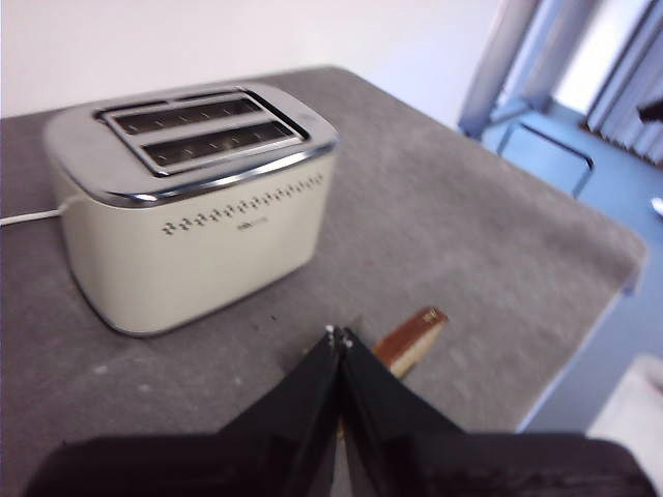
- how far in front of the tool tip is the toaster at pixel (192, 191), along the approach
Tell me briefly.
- Something like 24.5 centimeters.
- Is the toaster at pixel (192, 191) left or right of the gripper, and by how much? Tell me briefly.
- About 11.5 centimeters to the left, I think.
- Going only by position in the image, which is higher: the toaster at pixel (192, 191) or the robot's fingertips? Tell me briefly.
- The toaster at pixel (192, 191) is higher in the image.
